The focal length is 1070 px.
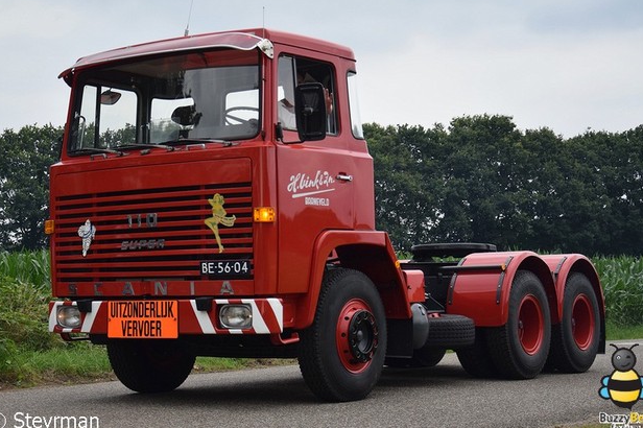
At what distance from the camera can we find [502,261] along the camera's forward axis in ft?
36.5

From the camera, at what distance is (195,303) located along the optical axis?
27.4ft

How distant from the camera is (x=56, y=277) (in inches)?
366

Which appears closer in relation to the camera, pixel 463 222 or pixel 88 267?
pixel 88 267

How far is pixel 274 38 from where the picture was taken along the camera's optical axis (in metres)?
8.76

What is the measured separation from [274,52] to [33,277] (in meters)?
8.96

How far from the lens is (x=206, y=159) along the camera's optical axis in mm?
8397

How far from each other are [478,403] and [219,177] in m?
2.80

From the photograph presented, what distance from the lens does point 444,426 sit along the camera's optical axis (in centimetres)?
739

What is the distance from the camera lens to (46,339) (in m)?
12.6

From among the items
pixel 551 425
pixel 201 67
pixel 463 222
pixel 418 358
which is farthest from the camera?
pixel 463 222

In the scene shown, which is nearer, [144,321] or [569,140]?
[144,321]

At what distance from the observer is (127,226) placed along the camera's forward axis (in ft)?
28.7

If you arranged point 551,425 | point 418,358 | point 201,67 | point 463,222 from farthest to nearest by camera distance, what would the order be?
point 463,222
point 418,358
point 201,67
point 551,425

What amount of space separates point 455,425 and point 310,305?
1.67 m

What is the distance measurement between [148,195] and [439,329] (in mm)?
3252

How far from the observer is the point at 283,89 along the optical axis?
877 cm

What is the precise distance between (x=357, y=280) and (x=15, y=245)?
51179 millimetres

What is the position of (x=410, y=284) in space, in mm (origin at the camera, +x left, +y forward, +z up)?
(-829, 9986, -655)

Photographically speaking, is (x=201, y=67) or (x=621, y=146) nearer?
(x=201, y=67)

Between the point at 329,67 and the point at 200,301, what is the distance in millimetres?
2423

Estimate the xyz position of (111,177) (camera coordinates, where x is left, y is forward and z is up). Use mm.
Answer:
(1727, 8819, 296)

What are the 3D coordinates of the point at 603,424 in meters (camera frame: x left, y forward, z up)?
(-1.94, 7.37, -1.44)
